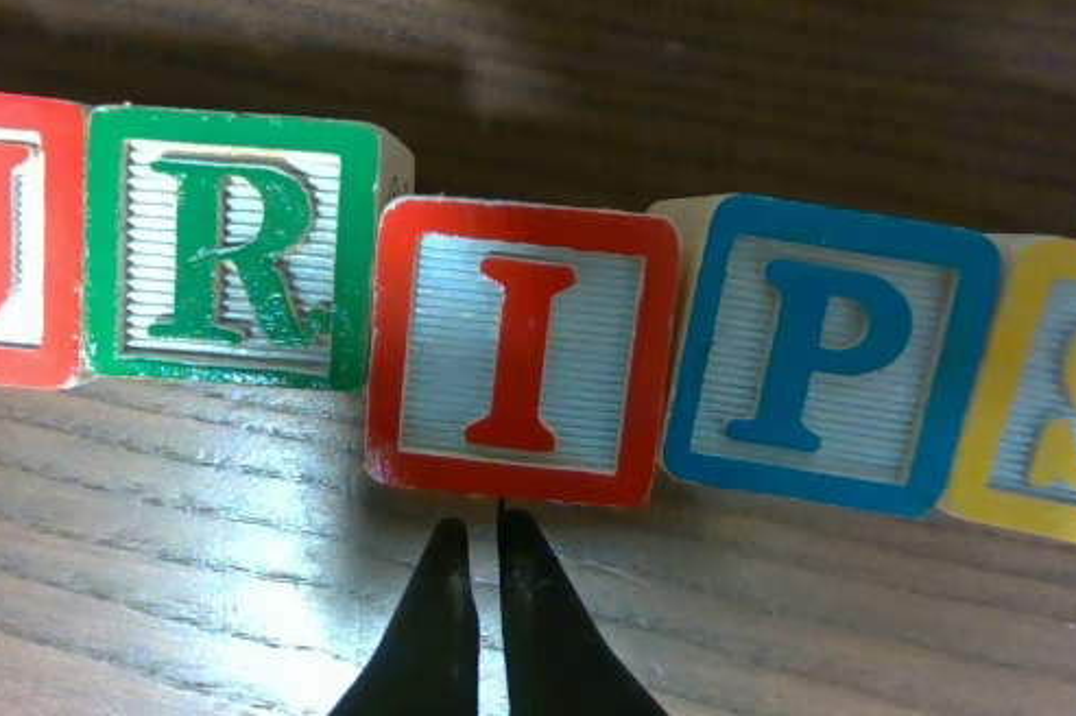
In reality, the cube at (236,199) is 2.8cm wide.
In reality, the block at (527,289) is 2.9cm wide.
Relative to the camera, the cube at (236,199) sits at a depth of 7.0cm.
The estimated depth of the block at (527,289) from the camera is 6.9cm.
